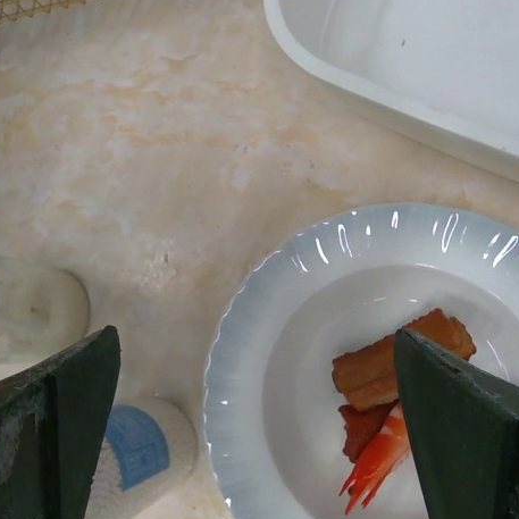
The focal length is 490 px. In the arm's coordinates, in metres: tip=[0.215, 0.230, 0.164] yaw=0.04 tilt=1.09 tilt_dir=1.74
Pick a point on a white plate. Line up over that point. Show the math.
White plate: at (393, 260)
Spot straight below the gripper: (317, 355)
Offset right in the image ≈ 0.044 m
Offset up in the image ≈ 0.049 m
Image right, in the arm's axes = (cos(yaw), sin(yaw)) = (cos(0.04), sin(0.04)) = (0.999, 0.040)
Image up, in the arm's axes = (-sin(yaw), cos(yaw)) = (-0.040, 0.999)
Move = offset right × image right + offset up × image up = 0.044 × (0.999, 0.040) + 0.049 × (-0.040, 0.999) = (0.042, 0.051) m
Goal = tip + move = (0.215, 0.230) + (0.042, 0.051) = (0.257, 0.281) m
Distance to move = √(0.042² + 0.051²) = 0.066 m
Lined up before the move (within 0.02 m)? 0.066 ≥ 0.02, so no
